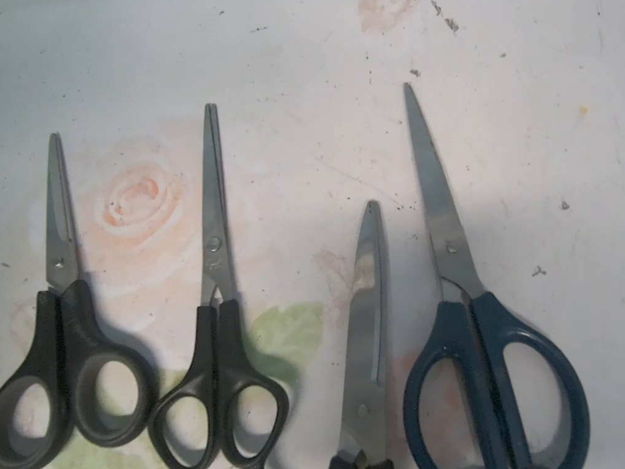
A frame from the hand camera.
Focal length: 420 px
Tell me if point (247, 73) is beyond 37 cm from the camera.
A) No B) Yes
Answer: A)
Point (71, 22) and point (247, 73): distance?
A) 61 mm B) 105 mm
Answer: B)
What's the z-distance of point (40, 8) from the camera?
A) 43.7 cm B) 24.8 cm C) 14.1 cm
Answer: B)
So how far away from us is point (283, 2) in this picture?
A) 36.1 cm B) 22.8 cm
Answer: B)
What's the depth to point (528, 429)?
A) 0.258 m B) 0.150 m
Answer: B)
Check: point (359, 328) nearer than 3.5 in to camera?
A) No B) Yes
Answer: A)
